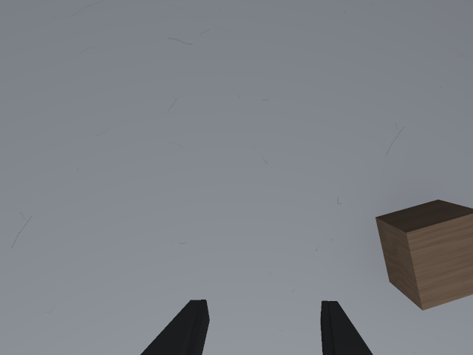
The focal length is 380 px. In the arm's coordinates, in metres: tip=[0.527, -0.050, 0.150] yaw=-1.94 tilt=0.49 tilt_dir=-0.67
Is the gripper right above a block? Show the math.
Block: at (436, 252)
Going straight down, the gripper lands at: (253, 254)
Gap right in the picture ≈ 0.084 m
Gap up in the picture ≈ 0.009 m
Picture right, in the arm's axes = (cos(yaw), sin(yaw)) = (cos(-1.94), sin(-1.94)) = (-0.361, -0.933)
Picture up, in the arm's axes = (-sin(yaw), cos(yaw)) = (0.933, -0.361)
Move = gap right × picture right + gap up × picture up = 0.084 × (-0.361, -0.933) + 0.009 × (0.933, -0.361) = (-0.022, -0.082) m
New position = tip + move = (0.527, -0.050) + (-0.022, -0.082) = (0.505, -0.132) m
Distance to move = √((-0.022)² + (-0.082)²) = 0.085 m
Lined up (within 0.02 m)? 0.085 ≥ 0.02, so no
